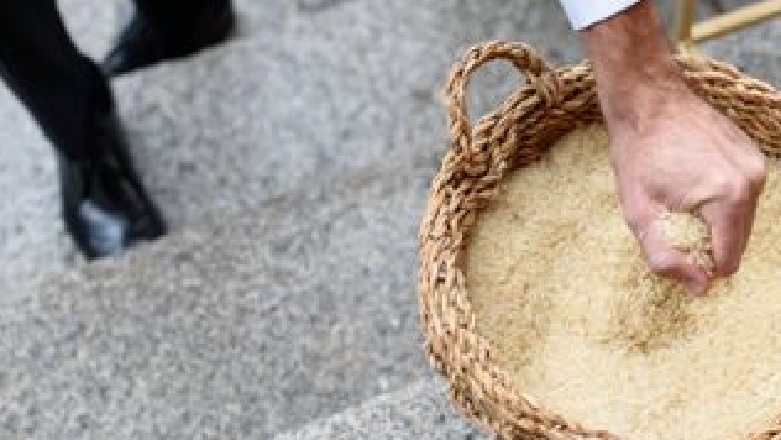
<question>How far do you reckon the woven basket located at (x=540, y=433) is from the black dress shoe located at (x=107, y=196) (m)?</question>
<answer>0.734 meters or so.</answer>
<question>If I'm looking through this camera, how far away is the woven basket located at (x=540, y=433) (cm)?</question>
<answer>About 131.2 centimeters from the camera.</answer>
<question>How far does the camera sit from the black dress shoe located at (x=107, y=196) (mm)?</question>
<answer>Around 1863 millimeters.</answer>
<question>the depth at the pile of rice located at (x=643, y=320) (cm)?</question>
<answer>148.8 centimeters from the camera.</answer>
